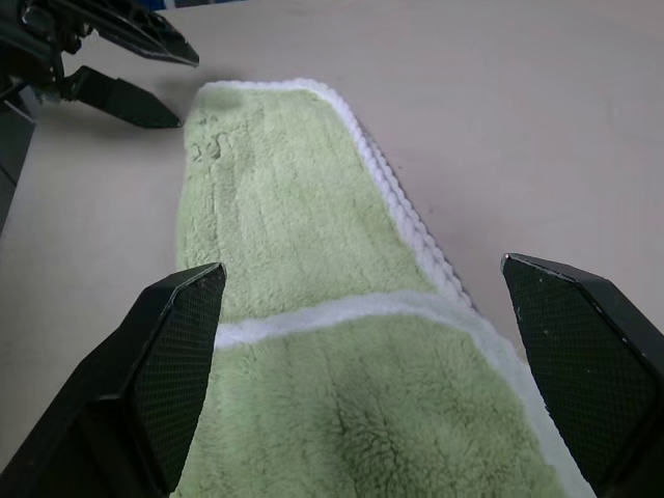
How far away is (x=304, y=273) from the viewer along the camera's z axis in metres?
0.181

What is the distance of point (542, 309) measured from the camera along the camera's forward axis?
0.280 ft

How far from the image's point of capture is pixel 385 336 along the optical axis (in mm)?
151

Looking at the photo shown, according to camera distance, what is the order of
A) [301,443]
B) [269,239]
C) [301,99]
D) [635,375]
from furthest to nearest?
[301,99] > [269,239] > [301,443] > [635,375]

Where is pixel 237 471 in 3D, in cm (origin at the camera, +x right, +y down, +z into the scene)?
(-2.7, 6.7, 12.1)

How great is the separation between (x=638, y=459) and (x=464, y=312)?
103mm

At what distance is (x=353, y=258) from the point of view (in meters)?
0.186

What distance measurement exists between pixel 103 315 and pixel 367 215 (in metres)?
0.132

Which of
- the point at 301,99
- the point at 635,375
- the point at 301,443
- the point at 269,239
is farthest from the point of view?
the point at 301,99

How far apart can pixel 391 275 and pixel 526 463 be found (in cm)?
8.5

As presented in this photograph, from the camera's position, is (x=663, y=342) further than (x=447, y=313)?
No

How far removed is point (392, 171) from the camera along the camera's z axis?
0.803ft

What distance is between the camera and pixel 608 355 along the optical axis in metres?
0.065

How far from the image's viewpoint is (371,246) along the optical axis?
0.632 ft

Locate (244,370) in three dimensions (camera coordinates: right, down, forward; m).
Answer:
(-0.029, 0.043, 0.143)

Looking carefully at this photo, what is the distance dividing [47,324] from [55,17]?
16.7 centimetres

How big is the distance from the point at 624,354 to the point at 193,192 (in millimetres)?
204

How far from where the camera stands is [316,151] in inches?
9.71

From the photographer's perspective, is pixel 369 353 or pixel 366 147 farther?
pixel 366 147

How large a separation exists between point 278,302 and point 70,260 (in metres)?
0.114

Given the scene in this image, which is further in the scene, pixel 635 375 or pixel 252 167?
pixel 252 167

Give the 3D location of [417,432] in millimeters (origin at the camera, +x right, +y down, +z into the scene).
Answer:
(28, 58, 128)

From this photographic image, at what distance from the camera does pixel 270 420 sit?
130 millimetres
